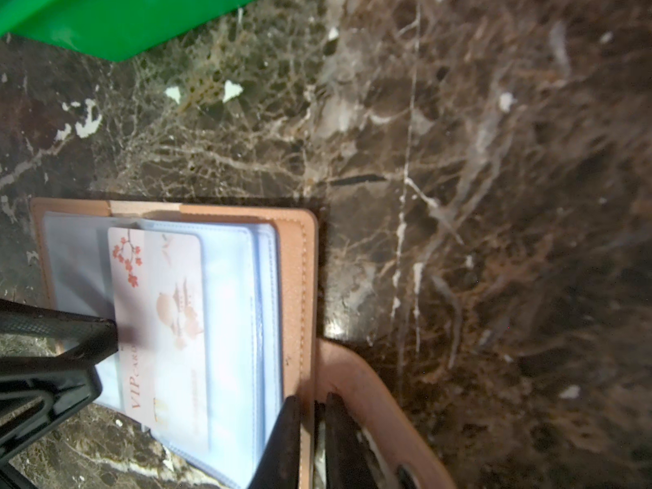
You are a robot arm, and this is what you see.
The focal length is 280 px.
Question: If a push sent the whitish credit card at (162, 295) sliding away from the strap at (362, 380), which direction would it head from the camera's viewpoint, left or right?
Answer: left

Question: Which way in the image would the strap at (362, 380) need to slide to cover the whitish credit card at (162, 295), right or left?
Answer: left

